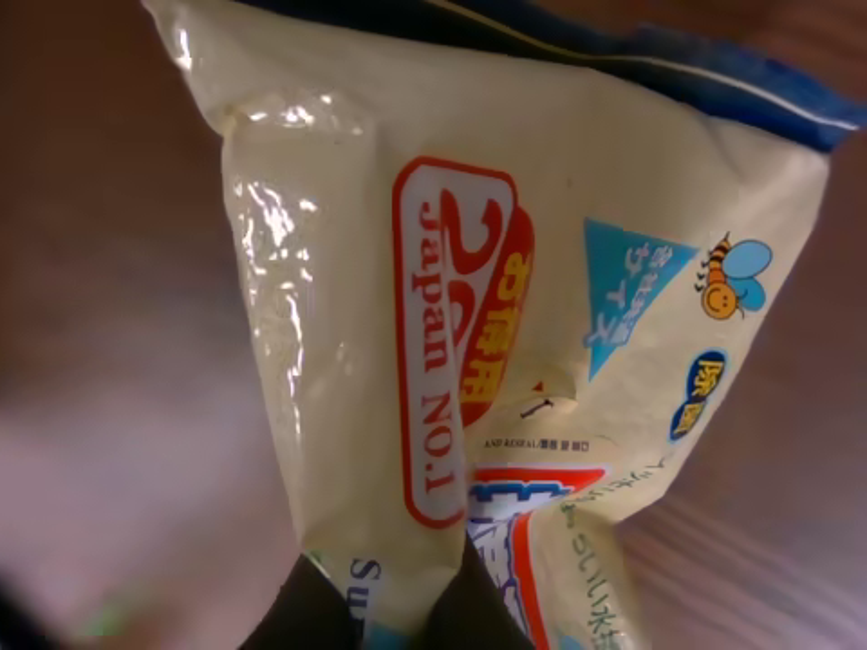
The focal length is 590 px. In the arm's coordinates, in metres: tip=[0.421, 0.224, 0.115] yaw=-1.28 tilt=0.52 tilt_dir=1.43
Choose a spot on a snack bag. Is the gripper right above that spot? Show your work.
Snack bag: at (539, 343)
Spot straight below the gripper: (462, 455)
Error right in the picture ≈ 0.013 m
Error up in the picture ≈ 0.024 m
Picture right, in the arm's axes = (cos(yaw), sin(yaw)) = (cos(-1.28), sin(-1.28)) = (0.287, -0.958)
Picture up, in the arm's axes = (-sin(yaw), cos(yaw)) = (0.958, 0.287)
Move = error right × picture right + error up × picture up = 0.013 × (0.287, -0.958) + 0.024 × (0.958, 0.287) = (0.027, -0.006) m
New position = tip + move = (0.421, 0.224) + (0.027, -0.006) = (0.448, 0.218) m
Distance to move = √(0.027² + (-0.006)²) = 0.028 m
Lined up (within 0.02 m)? 0.028 ≥ 0.02, so no
